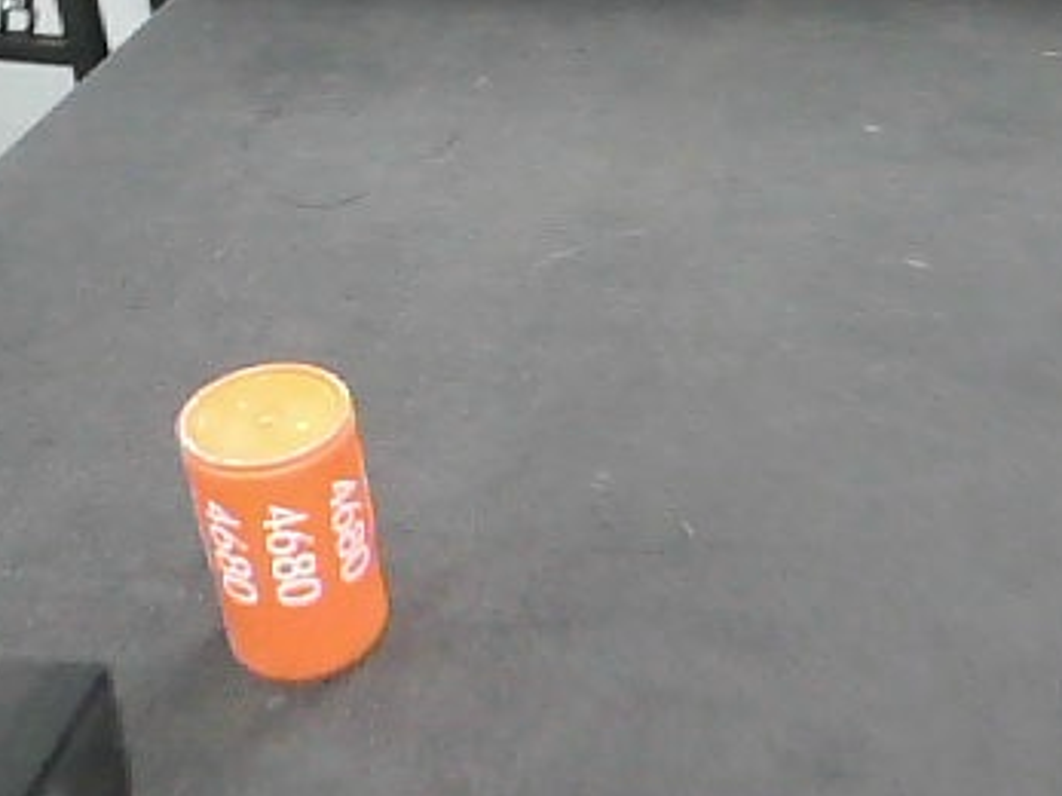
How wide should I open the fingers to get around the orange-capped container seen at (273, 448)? approx. 0.047 meters
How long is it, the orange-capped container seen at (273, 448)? approx. 0.090 meters
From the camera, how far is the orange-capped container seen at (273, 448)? approx. 0.398 meters
